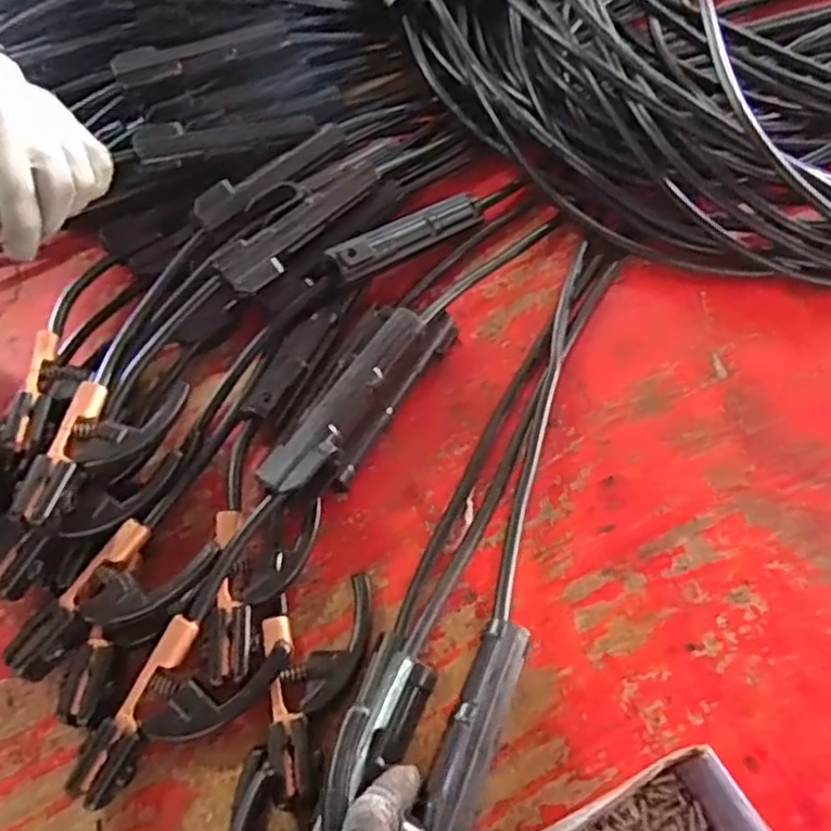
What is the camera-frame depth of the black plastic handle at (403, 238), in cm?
55.9
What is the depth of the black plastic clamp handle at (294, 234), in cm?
53.5
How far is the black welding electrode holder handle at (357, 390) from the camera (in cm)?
48.5
